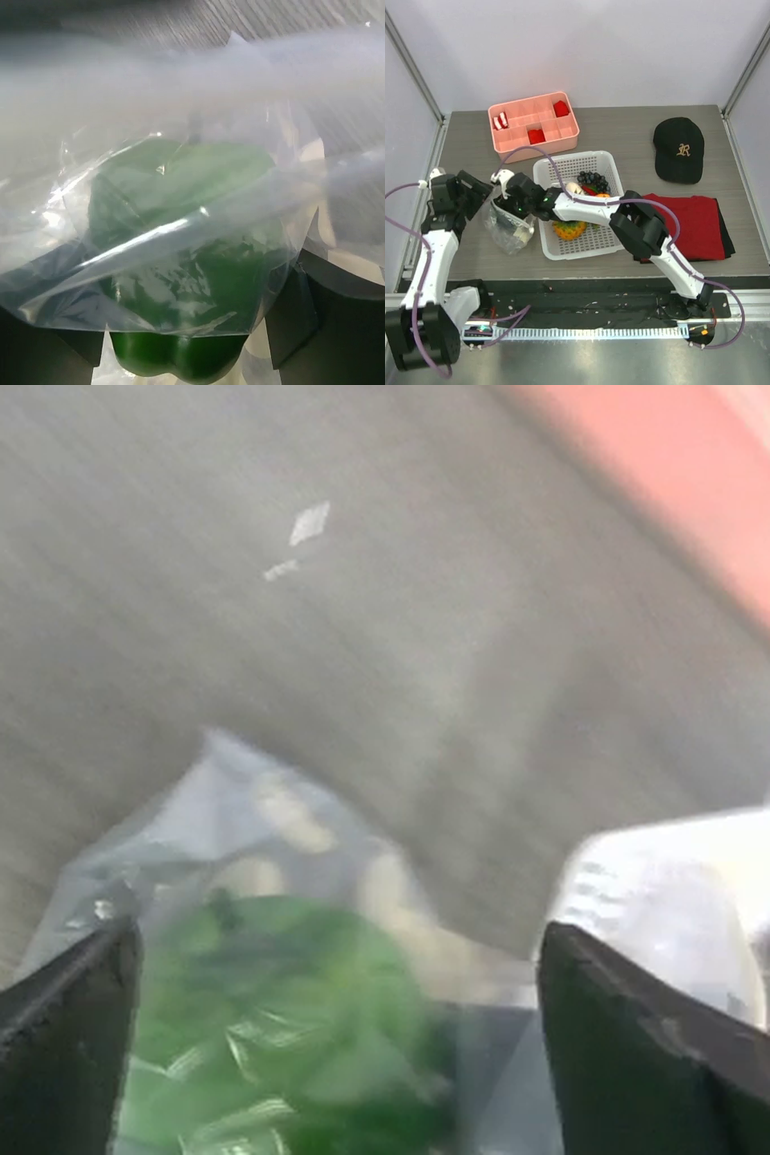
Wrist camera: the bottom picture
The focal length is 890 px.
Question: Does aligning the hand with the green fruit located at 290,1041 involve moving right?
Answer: nope

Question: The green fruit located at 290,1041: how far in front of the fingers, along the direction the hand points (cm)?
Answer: Along the gripper's pointing direction, the green fruit located at 290,1041 lies ahead of the fingertips by 1.2 cm.

